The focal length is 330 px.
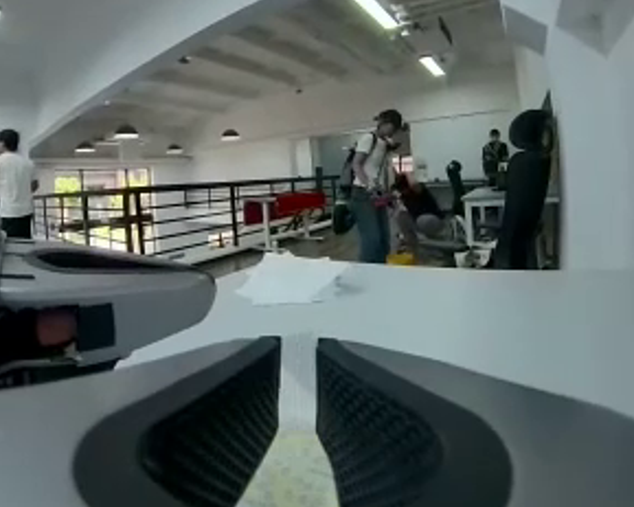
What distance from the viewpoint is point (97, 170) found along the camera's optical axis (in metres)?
5.03

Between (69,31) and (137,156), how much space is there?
2.35 m

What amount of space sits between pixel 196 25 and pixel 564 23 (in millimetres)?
2349

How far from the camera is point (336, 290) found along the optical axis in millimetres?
673

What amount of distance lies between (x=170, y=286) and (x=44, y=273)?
5.3 cm

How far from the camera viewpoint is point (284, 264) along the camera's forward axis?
0.71 m

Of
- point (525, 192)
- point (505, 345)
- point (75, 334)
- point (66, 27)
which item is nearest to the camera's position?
point (75, 334)

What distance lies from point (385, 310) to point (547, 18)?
126.5cm

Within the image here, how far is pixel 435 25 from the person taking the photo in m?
3.32

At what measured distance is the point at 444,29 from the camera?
3.48 m

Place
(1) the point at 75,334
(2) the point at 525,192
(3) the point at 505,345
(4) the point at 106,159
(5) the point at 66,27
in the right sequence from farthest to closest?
(4) the point at 106,159
(5) the point at 66,27
(2) the point at 525,192
(3) the point at 505,345
(1) the point at 75,334

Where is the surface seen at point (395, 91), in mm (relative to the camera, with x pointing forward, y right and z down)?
(5210, 1407, -2773)

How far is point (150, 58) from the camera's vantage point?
2.41 meters

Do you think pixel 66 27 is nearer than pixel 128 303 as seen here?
No

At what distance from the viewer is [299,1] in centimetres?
172.2

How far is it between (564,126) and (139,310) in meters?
1.42

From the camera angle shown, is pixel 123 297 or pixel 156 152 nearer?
pixel 123 297

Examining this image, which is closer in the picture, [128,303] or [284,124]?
[128,303]

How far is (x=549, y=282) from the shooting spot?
56.7cm

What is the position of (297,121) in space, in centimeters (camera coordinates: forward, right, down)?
(541.7, -34.2, -226.7)

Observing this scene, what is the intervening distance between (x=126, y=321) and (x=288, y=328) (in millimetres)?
415

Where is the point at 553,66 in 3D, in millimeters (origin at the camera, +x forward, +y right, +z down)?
(1025, 964, -694)

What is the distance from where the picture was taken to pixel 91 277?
12.3 cm
